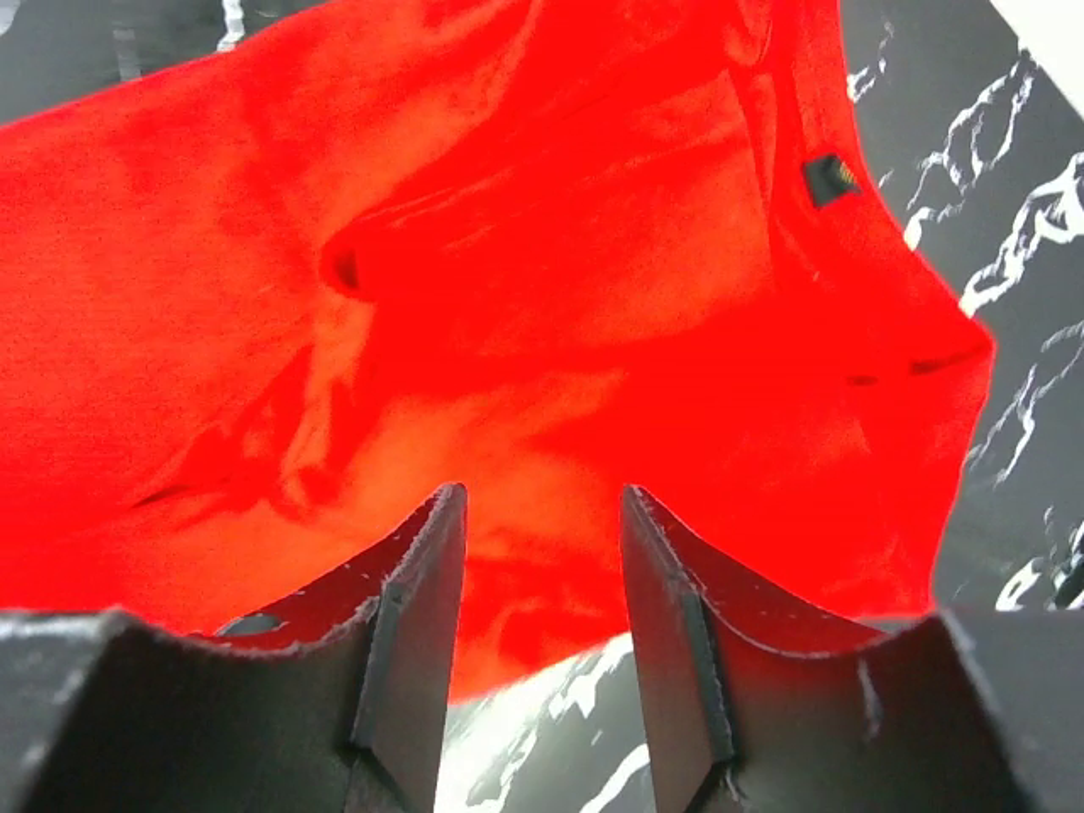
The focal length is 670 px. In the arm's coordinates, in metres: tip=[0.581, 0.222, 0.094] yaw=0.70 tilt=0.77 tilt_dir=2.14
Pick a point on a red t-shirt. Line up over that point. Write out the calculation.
Red t-shirt: at (341, 266)
Going straight down, the gripper lands at: (518, 452)
Error right in the picture ≈ -0.050 m
Error up in the picture ≈ 0.057 m
Picture right, in the arm's axes = (cos(yaw), sin(yaw)) = (cos(0.70), sin(0.70)) = (0.765, 0.644)
Picture up, in the arm's axes = (-sin(yaw), cos(yaw)) = (-0.644, 0.765)
Move = error right * picture right + error up * picture up = -0.050 * (0.765, 0.644) + 0.057 * (-0.644, 0.765) = (-0.075, 0.011) m
New position = tip + move = (0.581, 0.222) + (-0.075, 0.011) = (0.506, 0.233) m
Distance to move = sqrt((-0.075)^2 + 0.011^2) = 0.076 m
Lined up before moving (within 0.02 m)? 0.076 >= 0.02, so no
